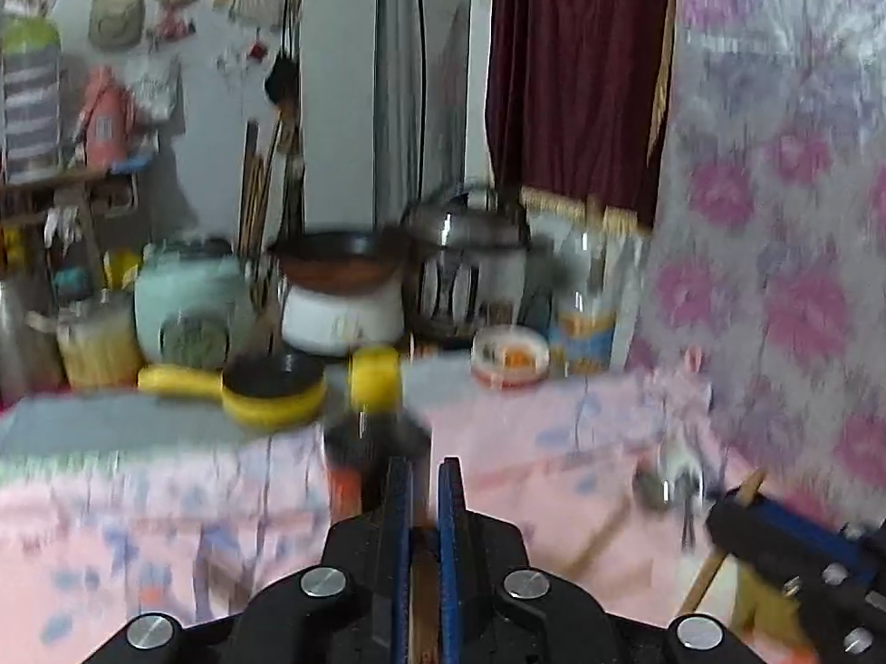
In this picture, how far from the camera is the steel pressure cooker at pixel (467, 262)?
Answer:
97.1 centimeters
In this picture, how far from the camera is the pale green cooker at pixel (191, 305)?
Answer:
84.1 centimeters
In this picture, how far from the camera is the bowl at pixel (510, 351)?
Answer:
86.2 centimeters
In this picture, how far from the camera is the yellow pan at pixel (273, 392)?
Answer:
75.5 centimeters
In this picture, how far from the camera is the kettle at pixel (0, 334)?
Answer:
75.8 centimeters
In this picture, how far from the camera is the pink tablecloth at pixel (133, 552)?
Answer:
50.1 centimeters
